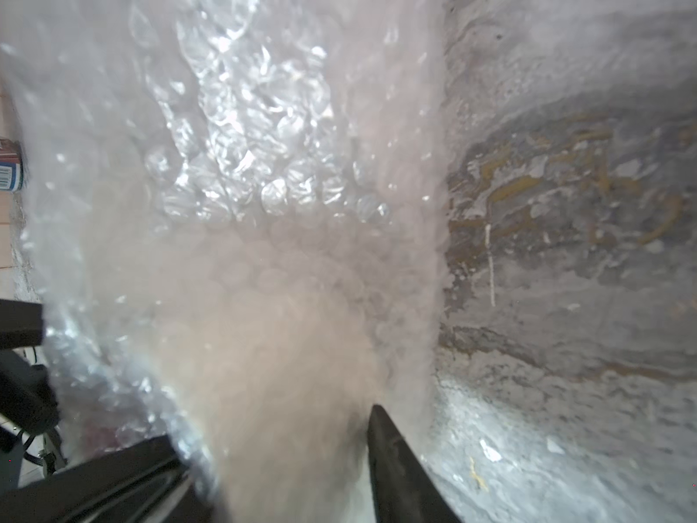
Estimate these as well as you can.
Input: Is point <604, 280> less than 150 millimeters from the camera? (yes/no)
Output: yes
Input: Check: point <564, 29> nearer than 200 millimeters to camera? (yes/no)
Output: yes
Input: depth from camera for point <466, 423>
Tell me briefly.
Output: Roughly 118 millimeters.
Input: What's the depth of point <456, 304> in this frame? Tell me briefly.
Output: 115 millimeters or so.
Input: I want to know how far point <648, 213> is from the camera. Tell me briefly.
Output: Close to 90 millimeters.
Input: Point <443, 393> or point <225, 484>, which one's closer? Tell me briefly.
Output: Point <225, 484> is closer to the camera.
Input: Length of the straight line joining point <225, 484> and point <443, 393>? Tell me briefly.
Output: approx 86 millimeters
